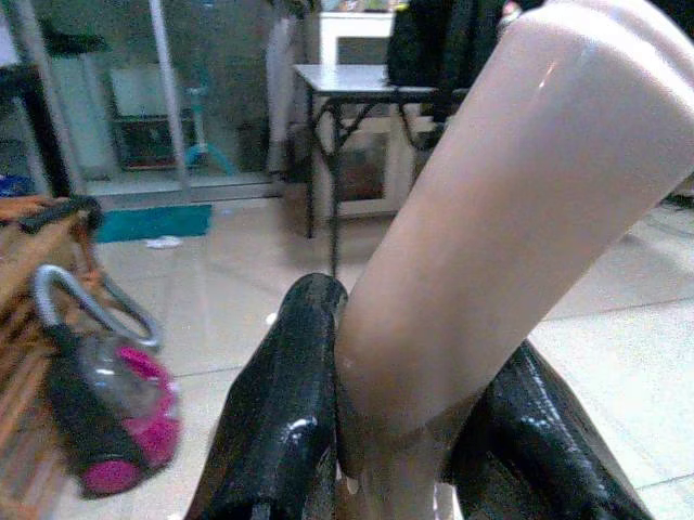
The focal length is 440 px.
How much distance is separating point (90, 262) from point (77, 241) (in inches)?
2.58

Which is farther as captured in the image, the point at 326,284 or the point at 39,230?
the point at 39,230

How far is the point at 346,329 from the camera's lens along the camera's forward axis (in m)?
0.064

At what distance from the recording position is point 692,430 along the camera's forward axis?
96.6cm

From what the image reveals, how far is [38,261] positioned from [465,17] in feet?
3.263

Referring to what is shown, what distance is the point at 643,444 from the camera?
0.936m

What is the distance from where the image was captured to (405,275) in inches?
2.26

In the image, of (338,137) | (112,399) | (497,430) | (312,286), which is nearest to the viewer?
(497,430)

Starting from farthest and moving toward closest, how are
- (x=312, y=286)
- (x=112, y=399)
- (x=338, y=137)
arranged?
(x=338, y=137), (x=112, y=399), (x=312, y=286)

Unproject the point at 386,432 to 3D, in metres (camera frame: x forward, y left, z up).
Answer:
(0.064, -0.006, -0.026)

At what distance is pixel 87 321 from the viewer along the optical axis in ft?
3.169

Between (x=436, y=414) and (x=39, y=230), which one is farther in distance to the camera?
(x=39, y=230)

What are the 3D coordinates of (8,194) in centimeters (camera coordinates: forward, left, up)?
(107.1, 84.0, 14.9)

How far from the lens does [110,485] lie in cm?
83.2

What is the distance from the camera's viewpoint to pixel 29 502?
0.763m

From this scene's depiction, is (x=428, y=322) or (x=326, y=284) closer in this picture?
(x=428, y=322)

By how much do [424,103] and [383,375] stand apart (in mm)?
1111

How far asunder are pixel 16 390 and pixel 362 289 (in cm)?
93.3

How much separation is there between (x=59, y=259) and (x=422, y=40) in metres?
0.946

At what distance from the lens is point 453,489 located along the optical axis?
6.9cm

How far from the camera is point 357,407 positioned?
0.064m

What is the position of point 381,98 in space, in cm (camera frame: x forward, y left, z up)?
(102.9, -7.8, 37.0)

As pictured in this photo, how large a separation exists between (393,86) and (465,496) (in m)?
1.108
